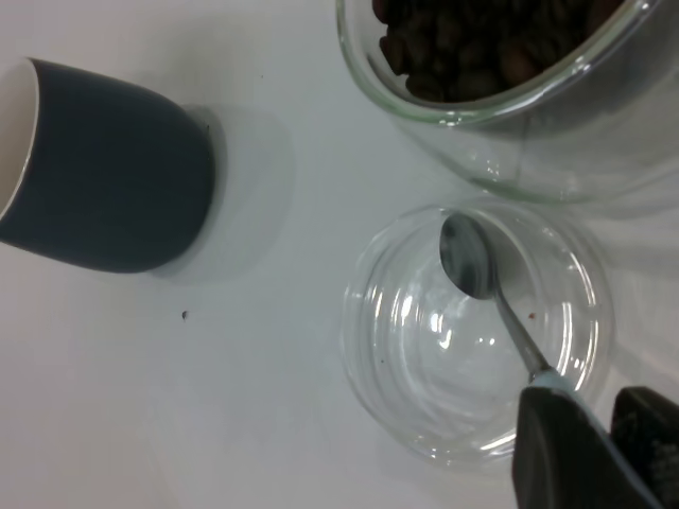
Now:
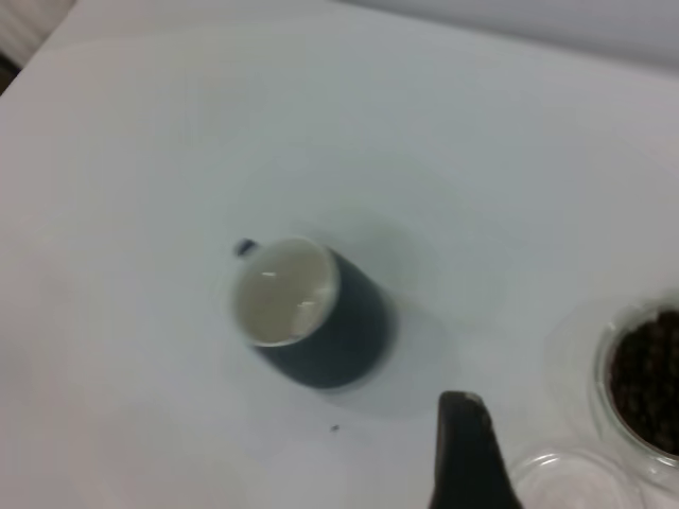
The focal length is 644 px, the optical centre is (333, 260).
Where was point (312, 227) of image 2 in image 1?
[127, 77]
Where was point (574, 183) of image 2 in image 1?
out of view
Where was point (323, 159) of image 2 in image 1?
out of view
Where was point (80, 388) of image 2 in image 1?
out of view
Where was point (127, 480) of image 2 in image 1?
[33, 452]
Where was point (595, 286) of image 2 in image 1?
out of view
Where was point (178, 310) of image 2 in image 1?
hidden
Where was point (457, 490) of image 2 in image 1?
on the gripper
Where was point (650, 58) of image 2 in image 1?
out of view
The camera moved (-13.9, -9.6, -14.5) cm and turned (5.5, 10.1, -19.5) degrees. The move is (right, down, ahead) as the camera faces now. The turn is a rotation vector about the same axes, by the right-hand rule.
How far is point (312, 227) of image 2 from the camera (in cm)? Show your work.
In image 1: (127, 77)
Lens distortion: small
Corrected for the turn = (127, 77) rotated by (-5.5, -10.1, 19.5) degrees = (71, 52)
Shift in x = 71 - 312 = -241 px
Pixels from centre = 71 - 333 = -262 px
Depth = (focal length * move right - pixels from centre * move ahead) / shift = (644 * (-13.9) - (-262) * (-14.5)) / (-241) = (-8951.6 - 3799) / (-241) = -12750.6 / (-241) = 52.9 cm
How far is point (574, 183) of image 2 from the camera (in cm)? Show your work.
In image 1: out of view, so can't triangulate
Depth: about 44.2 cm
